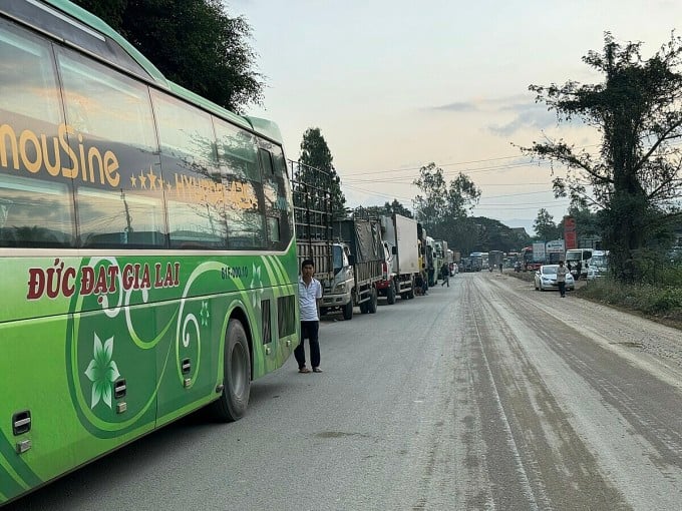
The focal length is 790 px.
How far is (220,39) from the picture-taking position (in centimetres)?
2269

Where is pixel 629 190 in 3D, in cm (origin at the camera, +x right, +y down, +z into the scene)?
(1348, -302, 3681)

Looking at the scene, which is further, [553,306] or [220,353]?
[553,306]

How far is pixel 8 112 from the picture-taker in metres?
4.70

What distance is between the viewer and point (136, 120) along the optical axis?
6.65m

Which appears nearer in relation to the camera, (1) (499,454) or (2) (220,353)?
(1) (499,454)

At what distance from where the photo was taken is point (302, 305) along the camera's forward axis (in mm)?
12383

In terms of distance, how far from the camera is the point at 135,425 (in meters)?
6.17

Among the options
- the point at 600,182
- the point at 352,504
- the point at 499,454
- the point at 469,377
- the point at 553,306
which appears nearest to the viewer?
the point at 352,504

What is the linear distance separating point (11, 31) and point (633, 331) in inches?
700

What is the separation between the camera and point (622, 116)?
36.0 metres

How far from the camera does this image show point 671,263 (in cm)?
3459

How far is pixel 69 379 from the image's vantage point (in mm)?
5148

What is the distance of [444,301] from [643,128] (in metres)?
12.1

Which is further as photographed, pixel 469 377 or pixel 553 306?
pixel 553 306

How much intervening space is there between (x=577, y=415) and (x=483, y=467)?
2.59 meters

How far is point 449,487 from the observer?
597 cm

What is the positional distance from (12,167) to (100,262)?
1.17 metres

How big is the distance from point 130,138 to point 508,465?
13.6ft

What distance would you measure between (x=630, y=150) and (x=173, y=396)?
33.4m

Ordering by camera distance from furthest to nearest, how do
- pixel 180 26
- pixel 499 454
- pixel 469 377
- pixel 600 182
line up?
1. pixel 600 182
2. pixel 180 26
3. pixel 469 377
4. pixel 499 454

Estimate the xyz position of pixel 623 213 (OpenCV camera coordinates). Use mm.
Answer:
(12905, -1903, 36000)

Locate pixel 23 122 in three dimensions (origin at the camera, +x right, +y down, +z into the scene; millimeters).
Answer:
(-1955, -819, 4852)
